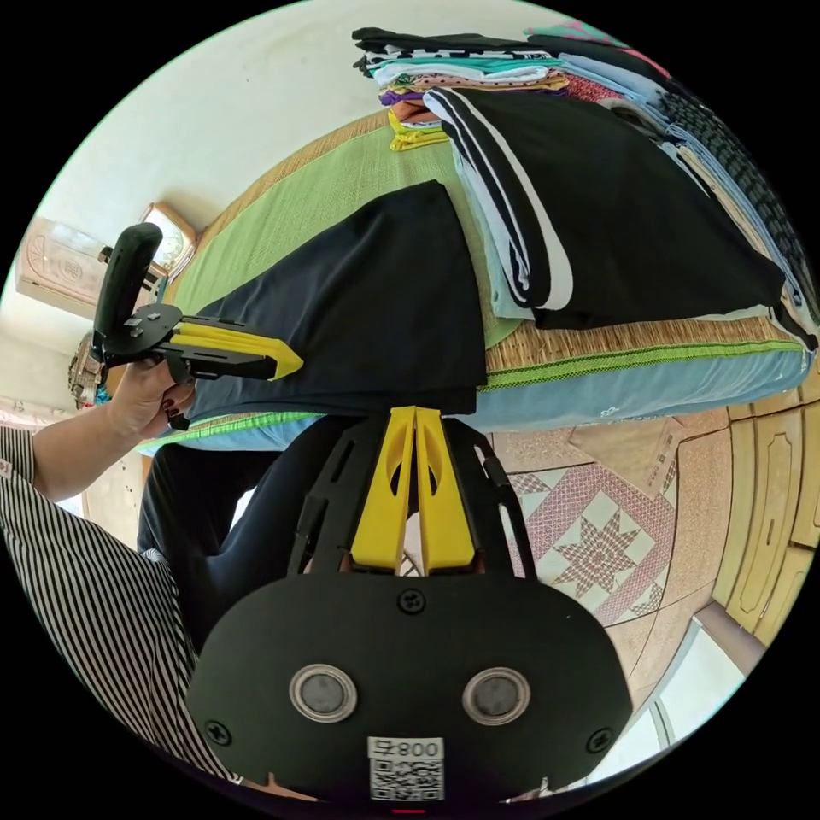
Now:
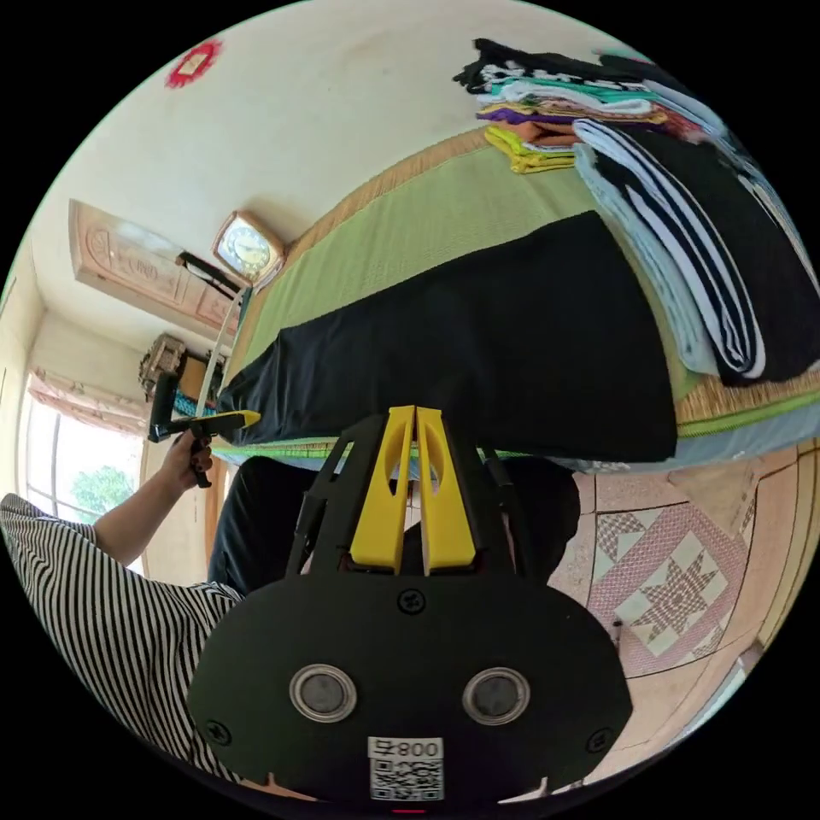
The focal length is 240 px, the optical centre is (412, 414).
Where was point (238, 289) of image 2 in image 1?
[155, 279]
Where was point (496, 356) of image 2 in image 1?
[319, 321]
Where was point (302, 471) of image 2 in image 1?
[208, 450]
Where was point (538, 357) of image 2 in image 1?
[350, 317]
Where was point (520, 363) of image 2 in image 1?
[335, 324]
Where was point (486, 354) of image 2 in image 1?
[312, 321]
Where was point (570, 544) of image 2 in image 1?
hidden
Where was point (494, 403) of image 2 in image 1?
[311, 362]
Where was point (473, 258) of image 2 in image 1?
[325, 234]
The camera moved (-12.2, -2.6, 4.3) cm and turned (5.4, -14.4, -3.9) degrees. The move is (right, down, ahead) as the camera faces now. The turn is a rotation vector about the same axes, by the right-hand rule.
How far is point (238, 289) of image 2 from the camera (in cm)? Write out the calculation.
Same point in image 1: (155, 279)
Lens distortion: too large to triangulate
Estimated depth ≈ 108.0 cm
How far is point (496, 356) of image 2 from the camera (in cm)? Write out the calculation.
Same point in image 1: (319, 321)
Lens distortion: too large to triangulate
Estimated depth ≈ 24.0 cm
